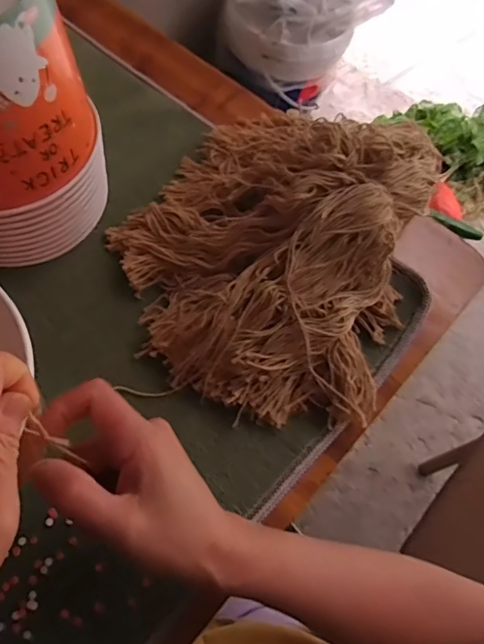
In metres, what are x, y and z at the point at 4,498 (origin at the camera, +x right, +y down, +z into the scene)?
(-0.101, 0.075, 0.209)

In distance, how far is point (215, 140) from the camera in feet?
1.609

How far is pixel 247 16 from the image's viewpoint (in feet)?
3.515

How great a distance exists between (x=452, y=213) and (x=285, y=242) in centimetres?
106.1

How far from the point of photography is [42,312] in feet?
1.381

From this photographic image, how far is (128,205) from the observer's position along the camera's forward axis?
45.9 centimetres

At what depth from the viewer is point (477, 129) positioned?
1.380 meters

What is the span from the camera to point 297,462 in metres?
0.391

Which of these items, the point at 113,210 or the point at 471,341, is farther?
the point at 471,341

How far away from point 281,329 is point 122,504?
180 mm

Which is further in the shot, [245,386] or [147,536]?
[245,386]

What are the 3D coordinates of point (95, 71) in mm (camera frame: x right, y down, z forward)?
(-158, -271, 521)

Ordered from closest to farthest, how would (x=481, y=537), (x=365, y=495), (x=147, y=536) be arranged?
(x=147, y=536) → (x=481, y=537) → (x=365, y=495)

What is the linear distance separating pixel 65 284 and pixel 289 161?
0.715 ft

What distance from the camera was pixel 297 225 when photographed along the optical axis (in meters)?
0.392

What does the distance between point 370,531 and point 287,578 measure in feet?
2.753

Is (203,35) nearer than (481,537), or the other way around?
(481,537)

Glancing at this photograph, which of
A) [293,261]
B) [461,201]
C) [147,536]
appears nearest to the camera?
[147,536]

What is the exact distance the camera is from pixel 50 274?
1.410 feet

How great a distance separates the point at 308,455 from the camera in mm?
396

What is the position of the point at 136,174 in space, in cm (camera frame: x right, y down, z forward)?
(-10.2, -14.3, 47.4)

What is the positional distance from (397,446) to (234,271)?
853 mm

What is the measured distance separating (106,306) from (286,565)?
0.240 metres
